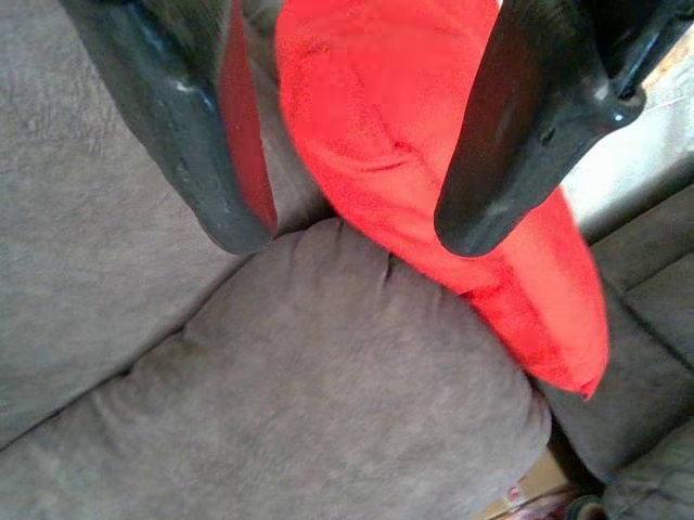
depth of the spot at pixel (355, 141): 162 mm
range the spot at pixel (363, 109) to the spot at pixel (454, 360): 167 mm
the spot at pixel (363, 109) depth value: 157 mm
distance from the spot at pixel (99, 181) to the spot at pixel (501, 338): 285 mm
